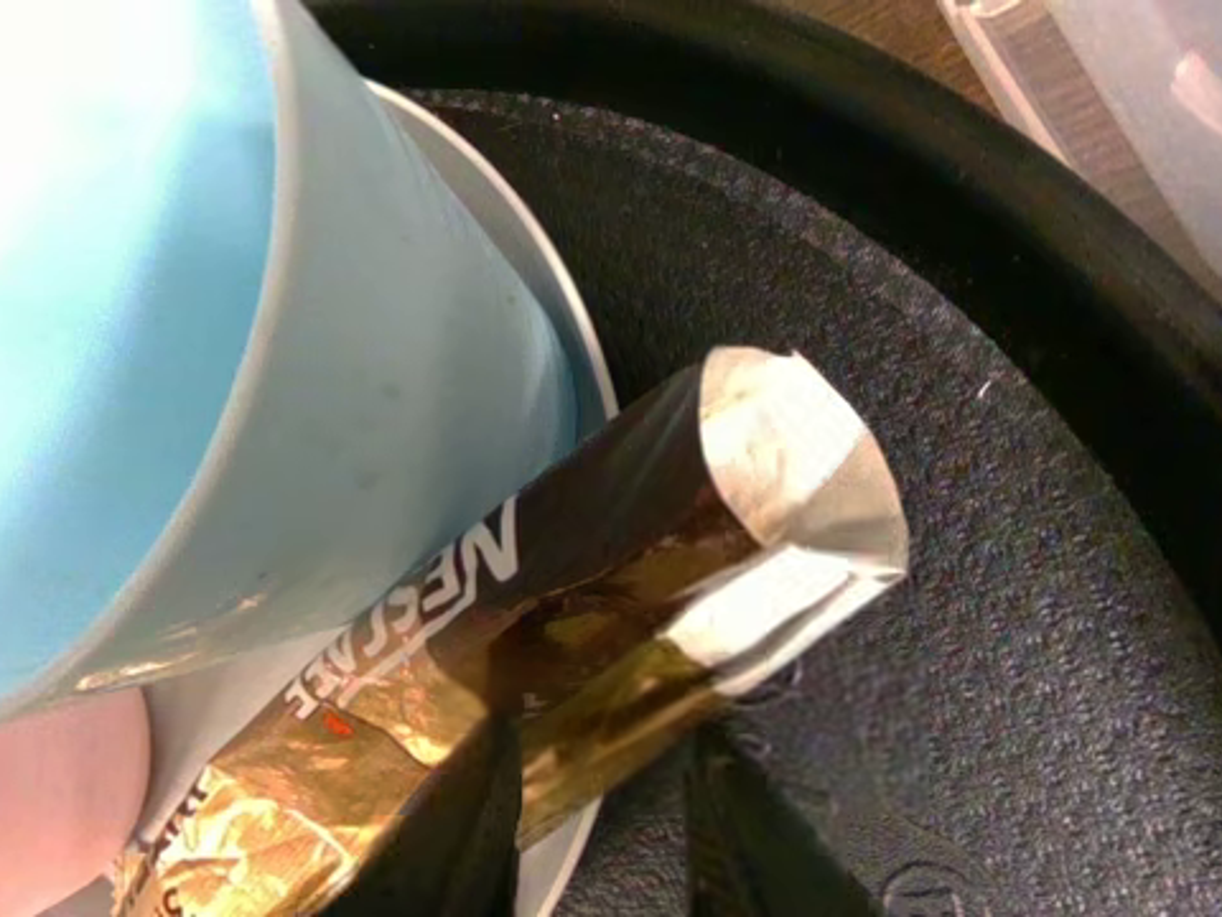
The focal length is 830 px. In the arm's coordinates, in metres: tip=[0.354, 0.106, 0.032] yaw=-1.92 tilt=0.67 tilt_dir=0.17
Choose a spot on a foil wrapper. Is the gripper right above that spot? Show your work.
Foil wrapper: at (551, 635)
Where the gripper would land: (606, 752)
Offset right in the image: about -0.003 m
Offset up in the image: about 0.014 m
Image right, in the arm's axes = (cos(yaw), sin(yaw)) = (cos(-1.92), sin(-1.92)) = (-0.342, -0.940)
Image up, in the arm's axes = (-sin(yaw), cos(yaw)) = (0.940, -0.342)
Move = offset right * image right + offset up * image up = -0.003 * (-0.342, -0.940) + 0.014 * (0.940, -0.342) = (0.014, -0.002) m
Goal = tip + move = (0.354, 0.106) + (0.014, -0.002) = (0.368, 0.104) m
Distance to move = sqrt(0.014^2 + (-0.002)^2) = 0.014 m
Lined up (within 0.02 m)? 0.014 < 0.02, so yes
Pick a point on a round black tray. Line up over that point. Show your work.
Round black tray: at (1011, 714)
Where the gripper would land: (606, 752)
Offset right in the image: about 0.047 m
Offset up in the image: about 0.002 m
Image right, in the arm's axes = (cos(yaw), sin(yaw)) = (cos(-1.92), sin(-1.92)) = (-0.342, -0.940)
Image up, in the arm's axes = (-sin(yaw), cos(yaw)) = (0.940, -0.342)
Move = offset right * image right + offset up * image up = 0.047 * (-0.342, -0.940) + 0.002 * (0.940, -0.342) = (-0.014, -0.045) m
Goal = tip + move = (0.354, 0.106) + (-0.014, -0.045) = (0.340, 0.061) m
Distance to move = sqrt((-0.014)^2 + (-0.045)^2) = 0.047 m
Lined up before moving (within 0.02 m)? 0.047 >= 0.02, so no
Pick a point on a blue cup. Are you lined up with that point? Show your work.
Blue cup: at (123, 332)
Where the gripper would land: (606, 752)
Offset right in the image: about -0.052 m
Offset up in the image: about 0.049 m
Image right, in the arm's axes = (cos(yaw), sin(yaw)) = (cos(-1.92), sin(-1.92)) = (-0.342, -0.940)
Image up, in the arm's axes = (-sin(yaw), cos(yaw)) = (0.940, -0.342)
Move = offset right * image right + offset up * image up = -0.052 * (-0.342, -0.940) + 0.049 * (0.940, -0.342) = (0.064, 0.032) m
Goal = tip + move = (0.354, 0.106) + (0.064, 0.032) = (0.418, 0.138) m
Distance to move = sqrt(0.064^2 + 0.032^2) = 0.072 m
Lined up (within 0.02 m)? 0.072 >= 0.02, so no
